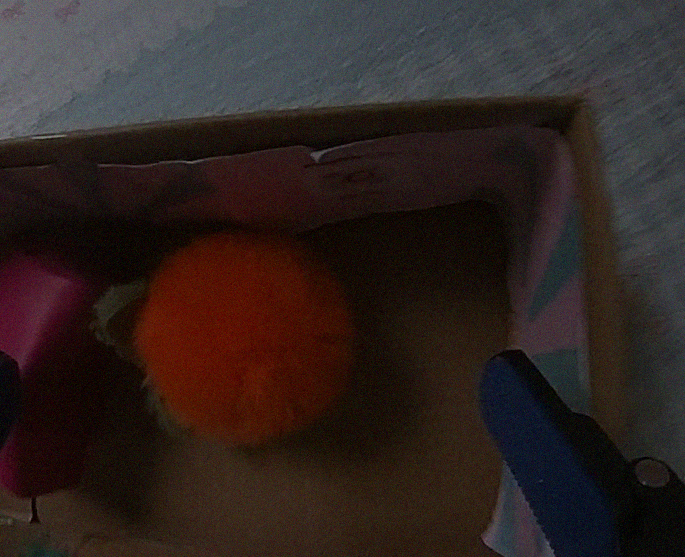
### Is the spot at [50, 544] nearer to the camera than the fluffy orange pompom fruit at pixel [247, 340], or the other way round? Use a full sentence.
The fluffy orange pompom fruit at pixel [247, 340] and the spot at [50, 544] differ in depth, and the closer of them is the fluffy orange pompom fruit at pixel [247, 340].

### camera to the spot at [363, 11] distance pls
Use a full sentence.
The spot at [363, 11] appears at a camera distance of 229 mm.

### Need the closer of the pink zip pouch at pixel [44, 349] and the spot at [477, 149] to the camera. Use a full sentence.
Between the pink zip pouch at pixel [44, 349] and the spot at [477, 149], the one more in the foreground is the spot at [477, 149].

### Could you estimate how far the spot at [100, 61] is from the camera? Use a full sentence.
The scene depth at the spot at [100, 61] is 236 mm.

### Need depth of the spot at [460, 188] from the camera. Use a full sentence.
The spot at [460, 188] is at a depth of 178 mm.

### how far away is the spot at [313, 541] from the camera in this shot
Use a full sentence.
Relative to the camera, the spot at [313, 541] sits at a depth of 209 mm.

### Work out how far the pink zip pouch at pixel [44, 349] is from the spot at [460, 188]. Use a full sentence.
The Euclidean distance from the pink zip pouch at pixel [44, 349] to the spot at [460, 188] measures 159 mm.

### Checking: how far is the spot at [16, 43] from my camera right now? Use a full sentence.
The camera sees the spot at [16, 43] at a depth of 241 mm.

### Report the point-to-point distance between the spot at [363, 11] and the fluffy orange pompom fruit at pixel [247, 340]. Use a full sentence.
The estimated distance from the fluffy orange pompom fruit at pixel [247, 340] to the spot at [363, 11] is 161 mm.

